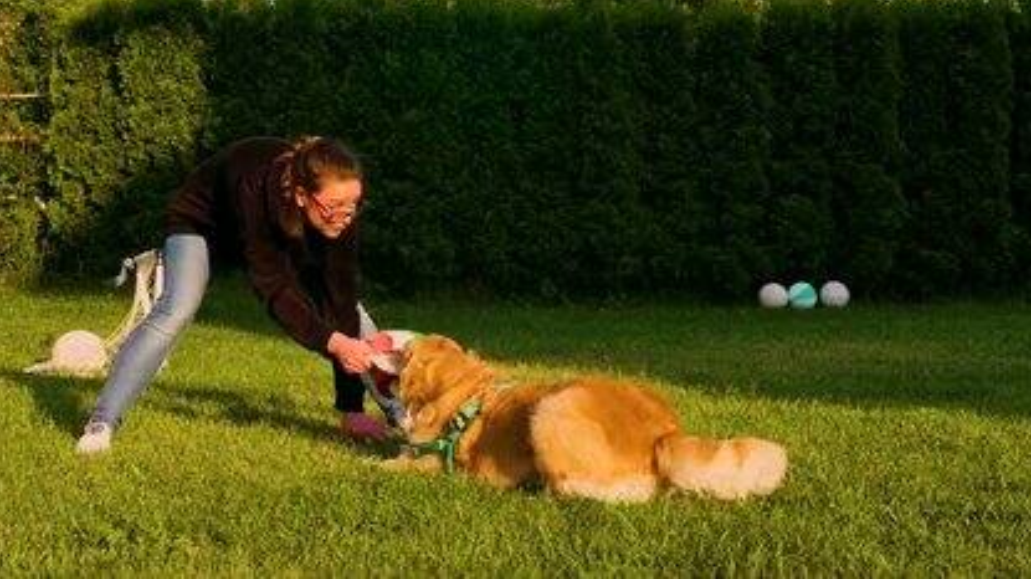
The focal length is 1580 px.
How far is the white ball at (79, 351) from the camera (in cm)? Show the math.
Opposite edges: (49, 354), (108, 354)
Real size ≈ 35.5 cm
Size in pixels = 108 - 49 = 59 px
Distance = focal length * real size / size in pixels = 1580 * 35.5 / 59 = 950.7 cm
